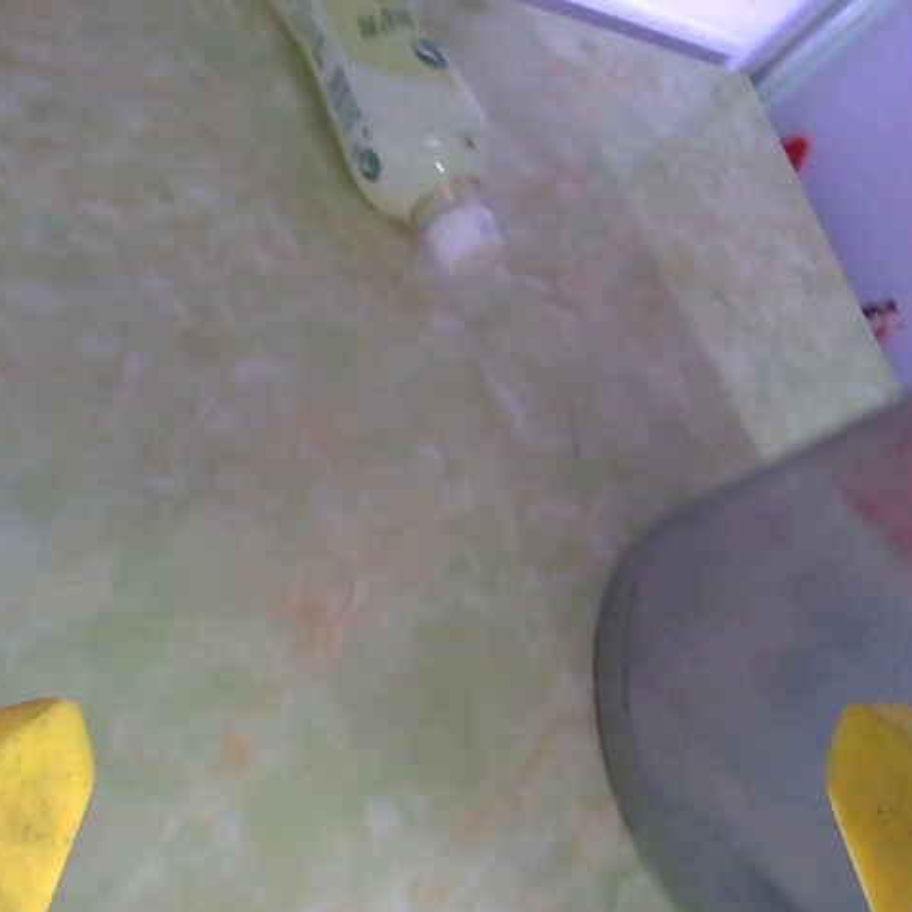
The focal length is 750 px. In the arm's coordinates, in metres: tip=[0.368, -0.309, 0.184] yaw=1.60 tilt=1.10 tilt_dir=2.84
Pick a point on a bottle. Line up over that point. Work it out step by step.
Bottle: pixel (404, 113)
Spot straight below the gripper: (160, 781)
Offset right in the image ~ 0.034 m
Offset up in the image ~ 0.247 m
Image right, in the arm's axes = (cos(yaw), sin(yaw)) = (cos(1.60), sin(1.60)) = (-0.029, 1.000)
Image up, in the arm's axes = (-sin(yaw), cos(yaw)) = (-1.000, -0.029)
Move = offset right * image right + offset up * image up = 0.034 * (-0.029, 1.000) + 0.247 * (-1.000, -0.029) = (-0.248, 0.027) m
Goal = tip + move = (0.368, -0.309) + (-0.248, 0.027) = (0.120, -0.282) m
Distance to move = sqrt((-0.248)**2 + 0.027**2) = 0.249 m
Already lined up (within 0.02 m)? 0.249 >= 0.02, so no
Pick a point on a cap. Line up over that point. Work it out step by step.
Cap: pixel (463, 238)
Spot straight below the gripper: (160, 781)
Offset right in the image ~ 0.074 m
Offset up in the image ~ 0.215 m
Image right, in the arm's axes = (cos(yaw), sin(yaw)) = (cos(1.60), sin(1.60)) = (-0.029, 1.000)
Image up, in the arm's axes = (-sin(yaw), cos(yaw)) = (-1.000, -0.029)
Move = offset right * image right + offset up * image up = 0.074 * (-0.029, 1.000) + 0.215 * (-1.000, -0.029) = (-0.217, 0.068) m
Goal = tip + move = (0.368, -0.309) + (-0.217, 0.068) = (0.151, -0.241) m
Distance to move = sqrt((-0.217)**2 + 0.068**2) = 0.227 m
Already lined up (within 0.02 m)? 0.227 >= 0.02, so no
